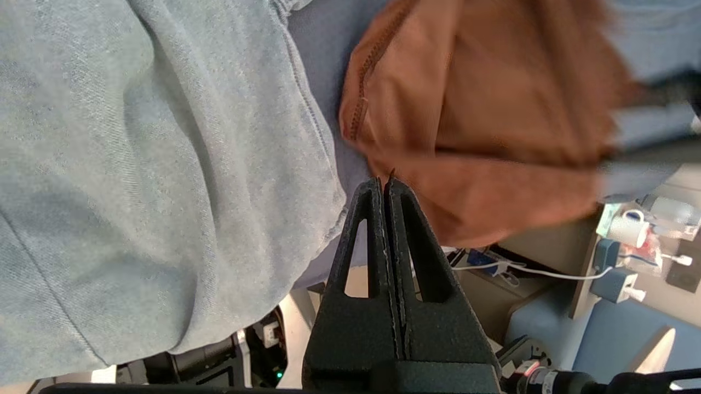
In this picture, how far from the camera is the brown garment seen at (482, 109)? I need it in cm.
30.3cm

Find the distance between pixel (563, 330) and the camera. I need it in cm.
121.0cm

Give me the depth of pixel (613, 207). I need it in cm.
108.4cm

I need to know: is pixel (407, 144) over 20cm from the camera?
yes

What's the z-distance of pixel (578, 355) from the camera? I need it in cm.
134.7cm

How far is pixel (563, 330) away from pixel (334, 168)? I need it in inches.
49.8in

